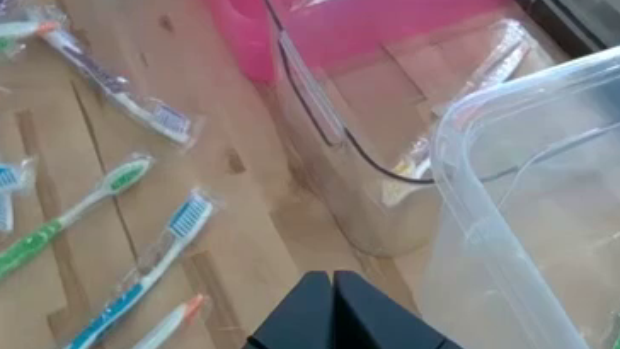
Judging by depth only, is the surface at (x=513, y=167) nearer to the viewer than the surface at (x=554, y=252)? Answer yes or no.
=> yes
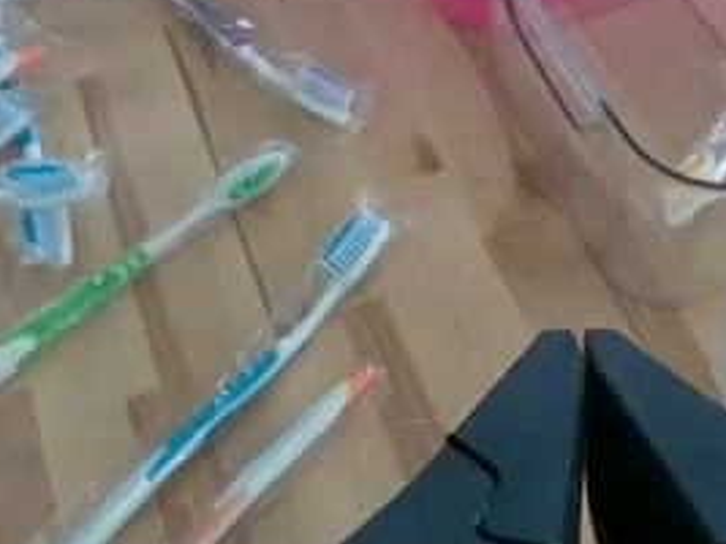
Judging by depth only, is the surface at (x=278, y=504) nearer to the viewer than the surface at (x=624, y=428)? Answer yes or no.
=> no
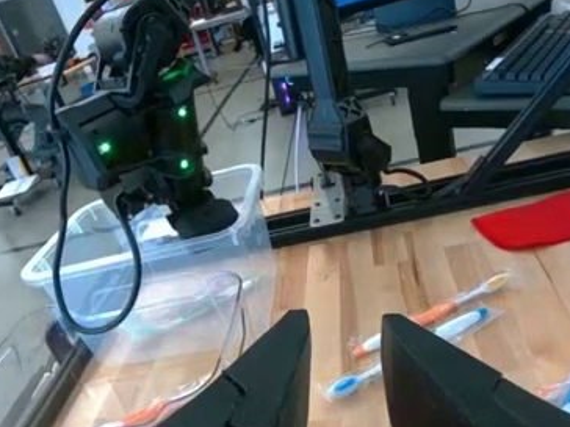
Judging by depth only, is the surface at (x=166, y=200) nearer to the viewer than the surface at (x=240, y=57)? Answer yes or no.
=> yes
